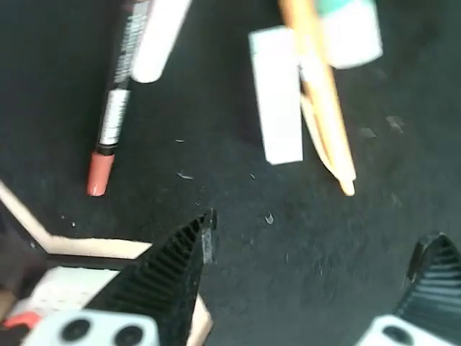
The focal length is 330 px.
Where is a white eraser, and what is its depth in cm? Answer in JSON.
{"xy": [274, 57], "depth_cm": 16.5}
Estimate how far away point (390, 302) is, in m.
0.242
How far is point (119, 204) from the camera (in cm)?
19.9
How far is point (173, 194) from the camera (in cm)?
19.8
